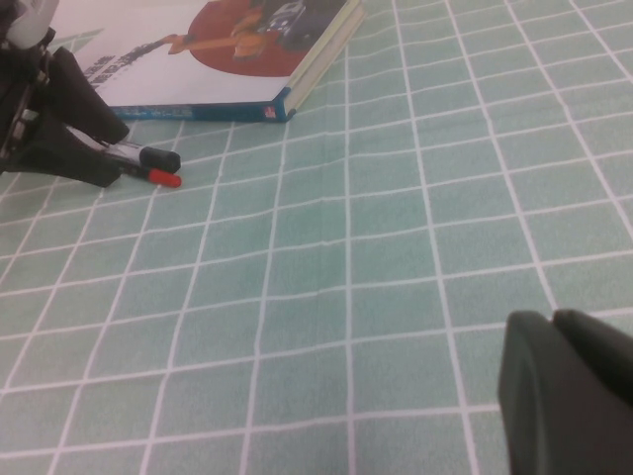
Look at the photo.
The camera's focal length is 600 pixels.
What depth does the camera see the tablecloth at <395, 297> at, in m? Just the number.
0.307
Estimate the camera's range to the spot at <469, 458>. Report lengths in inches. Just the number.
9.2
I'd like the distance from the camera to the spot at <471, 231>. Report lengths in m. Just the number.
0.330
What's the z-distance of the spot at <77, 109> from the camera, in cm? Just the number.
43.1
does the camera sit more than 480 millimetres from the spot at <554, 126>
No.
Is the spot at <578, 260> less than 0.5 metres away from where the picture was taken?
Yes.
